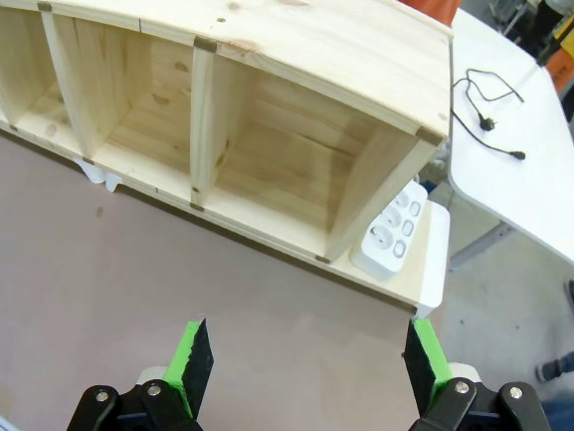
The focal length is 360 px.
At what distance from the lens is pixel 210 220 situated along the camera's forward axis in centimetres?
50.3

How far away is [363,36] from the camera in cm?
29.9

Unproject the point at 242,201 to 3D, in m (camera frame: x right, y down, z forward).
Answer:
(-0.062, -0.020, 0.499)

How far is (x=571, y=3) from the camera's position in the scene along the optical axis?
205.7cm

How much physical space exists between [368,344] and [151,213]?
38.8 cm

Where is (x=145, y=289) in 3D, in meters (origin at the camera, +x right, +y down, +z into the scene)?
(-0.201, 0.103, 0.479)

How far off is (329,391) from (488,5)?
5343 millimetres

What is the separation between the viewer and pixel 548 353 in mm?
1610

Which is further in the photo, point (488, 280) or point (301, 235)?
point (488, 280)

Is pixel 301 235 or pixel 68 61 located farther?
pixel 301 235

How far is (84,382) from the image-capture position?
15.50 inches

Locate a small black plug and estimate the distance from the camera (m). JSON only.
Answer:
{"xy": [518, 155], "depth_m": 0.867}

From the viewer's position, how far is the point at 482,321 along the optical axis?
1.616 metres

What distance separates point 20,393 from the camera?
0.356m

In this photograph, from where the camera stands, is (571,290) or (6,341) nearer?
(6,341)

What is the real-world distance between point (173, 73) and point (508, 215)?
0.775 m

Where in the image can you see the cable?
(485, 90)

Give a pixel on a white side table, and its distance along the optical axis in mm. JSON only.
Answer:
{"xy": [539, 181], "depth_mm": 851}

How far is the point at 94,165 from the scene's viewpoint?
503 millimetres

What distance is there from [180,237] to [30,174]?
0.998ft
